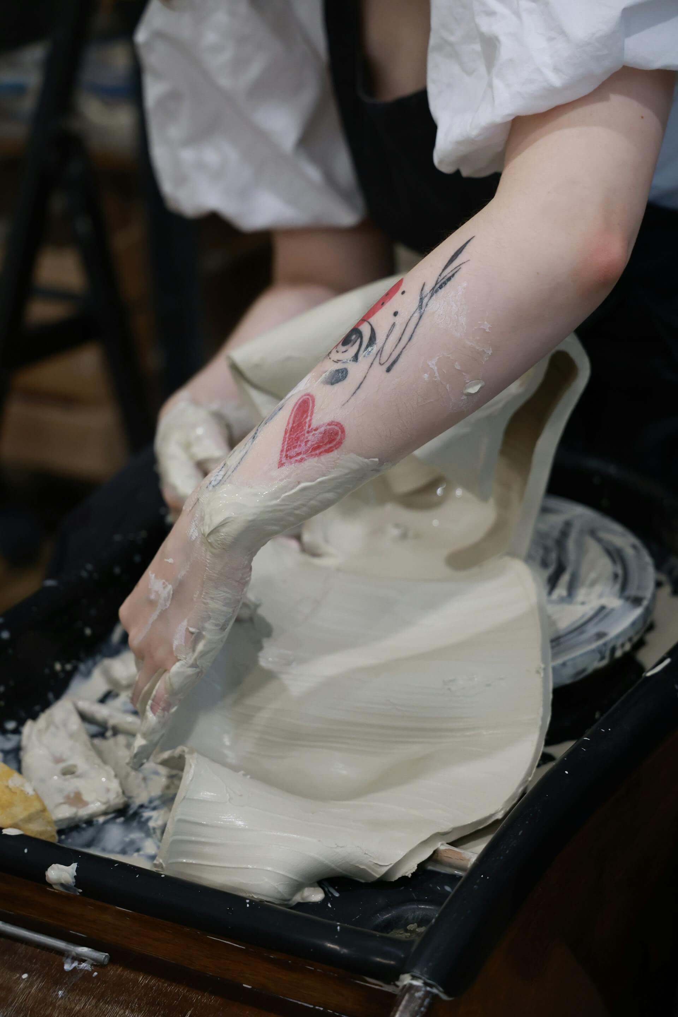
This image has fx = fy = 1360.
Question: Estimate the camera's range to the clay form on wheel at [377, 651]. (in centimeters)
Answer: 92.8 cm.

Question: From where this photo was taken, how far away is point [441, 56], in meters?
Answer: About 0.831 m from the camera.

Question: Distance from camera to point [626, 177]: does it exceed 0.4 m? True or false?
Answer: True

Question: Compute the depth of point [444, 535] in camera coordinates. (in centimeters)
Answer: 103.0 cm or so.

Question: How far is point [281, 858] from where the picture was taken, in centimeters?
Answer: 79.8 cm.

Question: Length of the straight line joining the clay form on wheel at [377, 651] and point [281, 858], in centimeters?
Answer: About 17.9 cm apart.

